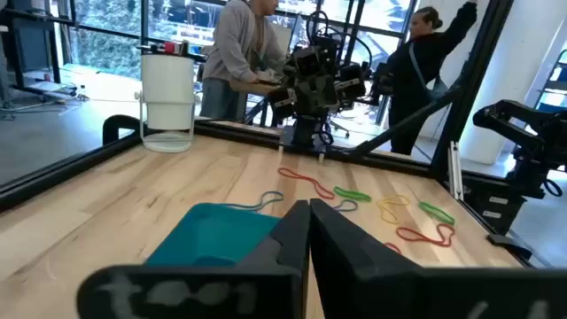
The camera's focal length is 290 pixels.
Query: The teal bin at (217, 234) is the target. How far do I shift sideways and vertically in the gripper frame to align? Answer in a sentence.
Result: It's 9.2 centimeters left and 14.1 centimeters down in the gripper's frame.
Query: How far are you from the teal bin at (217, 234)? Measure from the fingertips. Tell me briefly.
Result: The teal bin lies roughly 25.8 centimeters from the fingertips.
